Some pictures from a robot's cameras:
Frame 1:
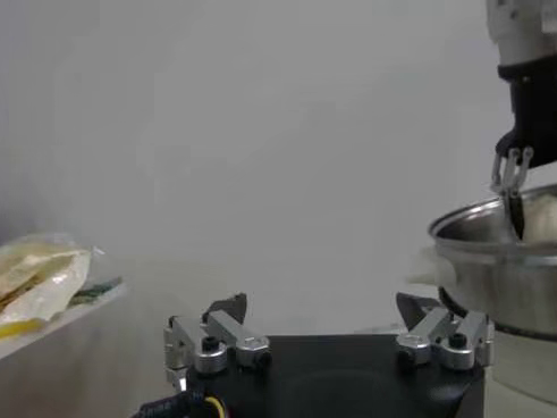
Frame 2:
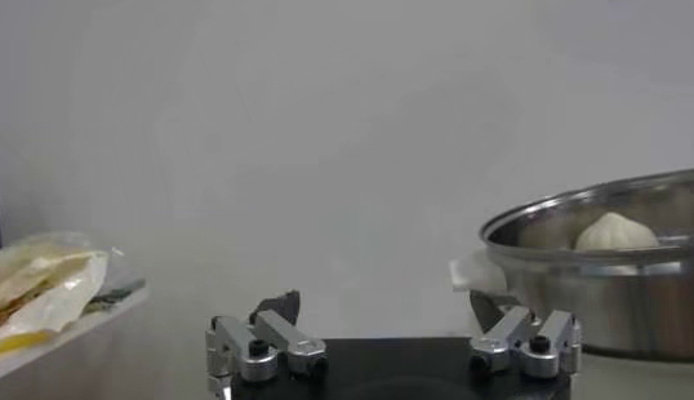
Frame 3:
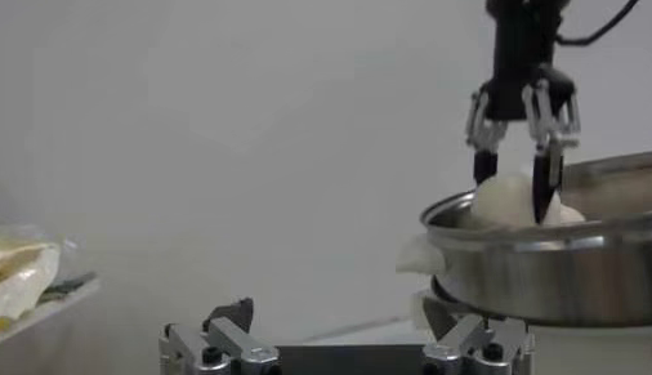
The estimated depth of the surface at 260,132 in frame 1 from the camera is 68.0 cm.
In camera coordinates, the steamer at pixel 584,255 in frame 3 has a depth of 28.2 cm.
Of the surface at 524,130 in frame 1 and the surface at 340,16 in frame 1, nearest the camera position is the surface at 524,130 in frame 1.
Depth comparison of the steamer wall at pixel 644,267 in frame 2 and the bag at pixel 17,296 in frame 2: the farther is the bag.
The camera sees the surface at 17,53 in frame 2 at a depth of 71.9 cm.
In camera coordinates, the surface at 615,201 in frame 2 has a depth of 47.3 cm.
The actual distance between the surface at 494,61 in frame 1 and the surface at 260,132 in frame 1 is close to 41.9 cm.
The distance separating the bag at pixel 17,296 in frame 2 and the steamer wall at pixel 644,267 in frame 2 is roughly 64.6 cm.
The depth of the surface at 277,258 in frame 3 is 73.1 cm.
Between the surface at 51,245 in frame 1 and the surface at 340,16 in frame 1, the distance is 59.1 cm.
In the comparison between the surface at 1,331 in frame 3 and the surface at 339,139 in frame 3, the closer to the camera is the surface at 1,331 in frame 3.
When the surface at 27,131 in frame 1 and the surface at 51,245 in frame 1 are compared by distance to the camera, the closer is the surface at 51,245 in frame 1.
